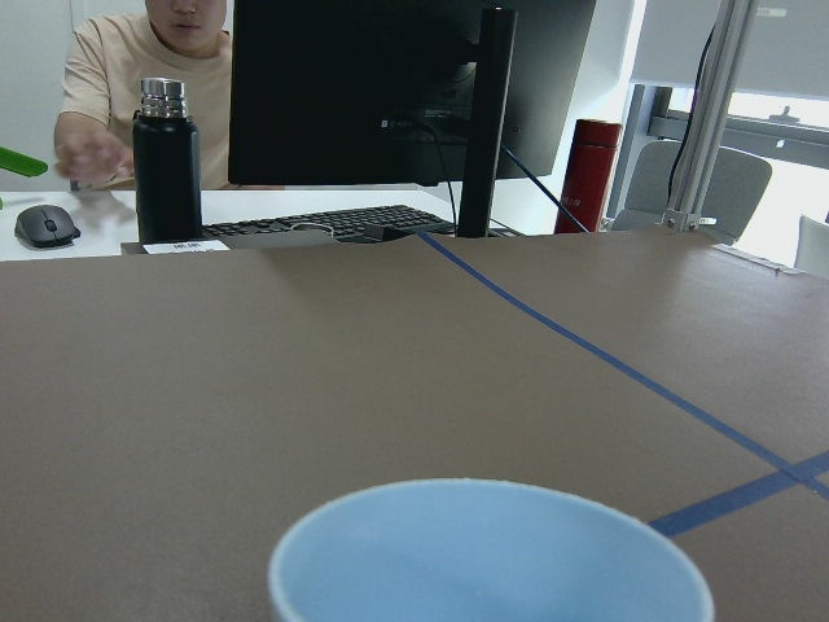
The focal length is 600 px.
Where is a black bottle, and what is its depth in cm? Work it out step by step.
Location: (165, 135)
Edge pixels: (135, 161), (198, 158)
Size in the image = sqrt((198 - 135)^2 + (161 - 158)^2) = 63 px
Physical size ≈ 6.5 cm
Distance = focal length * physical size / size in the image = 600 * 6.5 / 63 = 61.9 cm
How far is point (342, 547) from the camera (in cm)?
17.4
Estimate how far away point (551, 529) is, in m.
0.18
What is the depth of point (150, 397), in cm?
30.3
